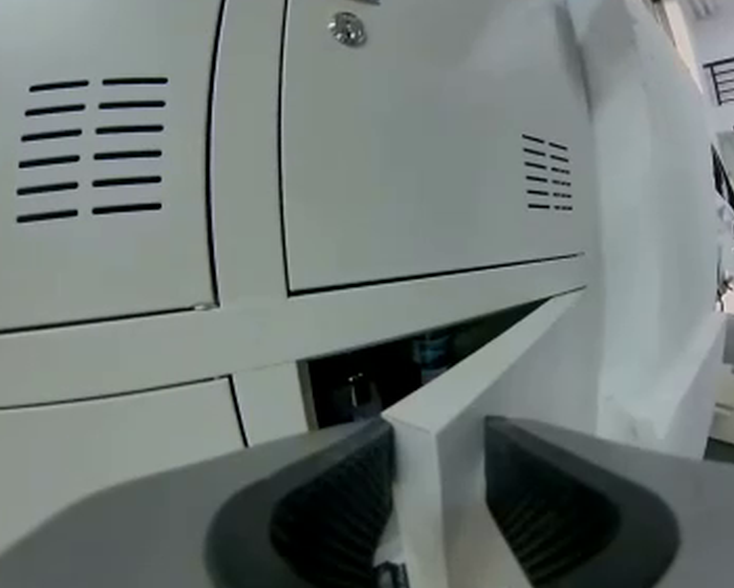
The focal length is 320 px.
what is distance between the spot at (458, 164) and the spot at (714, 311)
In inches, please.
approximately 30.1 inches
Identify the one closer to the camera: the spot at (674, 402) or the spot at (401, 93).
the spot at (401, 93)
Check which of the spot at (565, 133) and the spot at (248, 183) is farther from the camera.
the spot at (565, 133)
Estimate how far from the lens the spot at (458, 164) is. In inches, please.
approximately 7.2 inches
depth of the spot at (714, 311)
In inches, please.
approximately 17.4 inches
The spot at (401, 93) and the spot at (674, 402): distance? In inches, please.
approximately 17.3 inches
Let me know the depth of the spot at (500, 135). In inches, please.
approximately 7.6 inches
